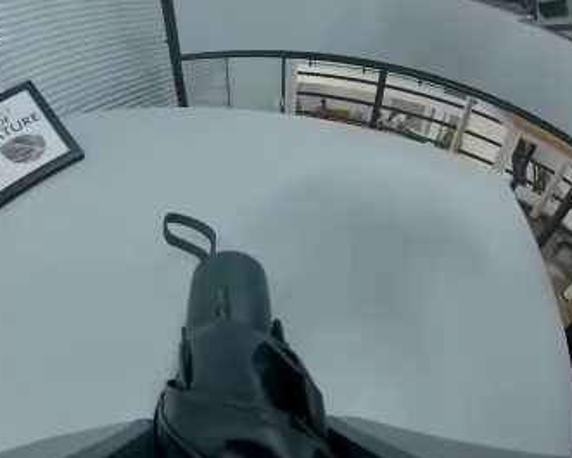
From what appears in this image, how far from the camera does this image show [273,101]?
1971mm

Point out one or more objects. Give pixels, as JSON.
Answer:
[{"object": "folded umbrella", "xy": [239, 445]}]

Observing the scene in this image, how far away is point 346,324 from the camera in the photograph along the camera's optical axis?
15.8cm

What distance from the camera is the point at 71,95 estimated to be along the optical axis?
61.2 cm

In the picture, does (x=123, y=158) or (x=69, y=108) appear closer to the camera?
(x=123, y=158)

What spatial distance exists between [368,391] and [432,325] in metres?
0.070

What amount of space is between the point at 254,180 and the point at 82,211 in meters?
0.190

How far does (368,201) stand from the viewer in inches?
10.50

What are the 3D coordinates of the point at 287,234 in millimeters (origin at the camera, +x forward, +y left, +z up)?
(218, -2, -4)

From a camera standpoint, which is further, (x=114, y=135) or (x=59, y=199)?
(x=114, y=135)

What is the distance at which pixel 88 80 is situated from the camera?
653 millimetres

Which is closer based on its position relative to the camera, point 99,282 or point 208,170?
point 99,282

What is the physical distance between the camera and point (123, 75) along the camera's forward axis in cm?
77.2

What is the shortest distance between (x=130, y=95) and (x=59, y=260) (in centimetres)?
89.7

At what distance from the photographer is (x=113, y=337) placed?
0.423 feet

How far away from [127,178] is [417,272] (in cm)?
32.1

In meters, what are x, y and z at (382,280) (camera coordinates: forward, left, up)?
(0.189, -0.072, -0.036)

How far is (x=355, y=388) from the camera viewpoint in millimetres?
126
